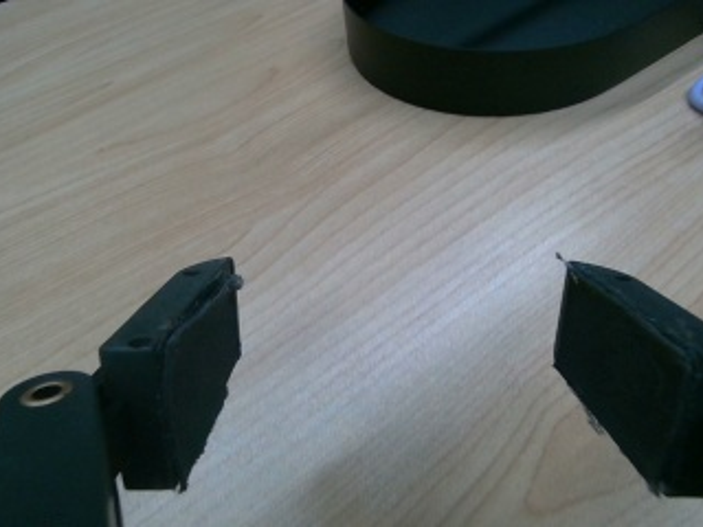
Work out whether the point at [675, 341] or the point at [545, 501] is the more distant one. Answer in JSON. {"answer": "point at [545, 501]"}
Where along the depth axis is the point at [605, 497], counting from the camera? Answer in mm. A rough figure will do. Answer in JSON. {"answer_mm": 109}
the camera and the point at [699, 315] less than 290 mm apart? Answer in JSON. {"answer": true}
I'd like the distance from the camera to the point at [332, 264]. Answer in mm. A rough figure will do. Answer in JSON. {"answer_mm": 157}
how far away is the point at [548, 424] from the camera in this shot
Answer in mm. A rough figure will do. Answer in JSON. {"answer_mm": 120}
